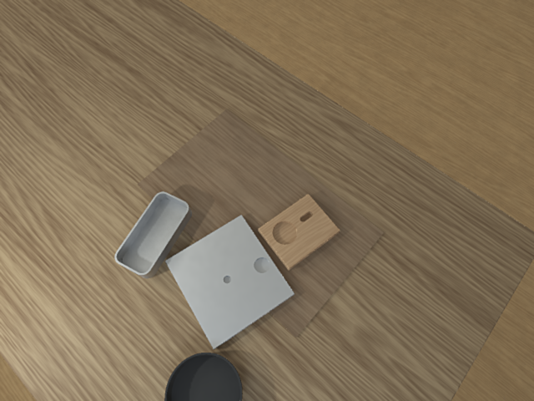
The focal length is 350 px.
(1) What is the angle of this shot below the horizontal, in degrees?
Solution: 67
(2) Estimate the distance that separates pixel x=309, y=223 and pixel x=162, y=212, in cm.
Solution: 25
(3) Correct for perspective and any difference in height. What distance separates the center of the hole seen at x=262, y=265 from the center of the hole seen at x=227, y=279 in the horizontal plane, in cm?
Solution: 6
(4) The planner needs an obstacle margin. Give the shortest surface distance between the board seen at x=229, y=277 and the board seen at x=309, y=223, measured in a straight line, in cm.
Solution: 1
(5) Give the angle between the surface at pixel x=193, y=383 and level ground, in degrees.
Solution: 0
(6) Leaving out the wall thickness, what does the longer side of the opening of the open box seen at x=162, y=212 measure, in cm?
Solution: 13
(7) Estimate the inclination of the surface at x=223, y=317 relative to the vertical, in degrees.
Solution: 90
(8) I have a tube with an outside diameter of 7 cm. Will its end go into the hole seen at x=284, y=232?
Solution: No
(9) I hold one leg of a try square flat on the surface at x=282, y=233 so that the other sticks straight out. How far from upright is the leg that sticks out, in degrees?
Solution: 0
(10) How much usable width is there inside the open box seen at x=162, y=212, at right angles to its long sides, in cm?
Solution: 6
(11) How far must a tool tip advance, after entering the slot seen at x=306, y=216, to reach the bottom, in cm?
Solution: 1
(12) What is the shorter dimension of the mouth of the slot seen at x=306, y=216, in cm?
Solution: 1
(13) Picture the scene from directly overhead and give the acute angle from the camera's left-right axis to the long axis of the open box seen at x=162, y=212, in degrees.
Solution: 63
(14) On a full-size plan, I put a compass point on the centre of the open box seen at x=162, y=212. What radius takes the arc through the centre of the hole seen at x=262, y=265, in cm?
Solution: 18
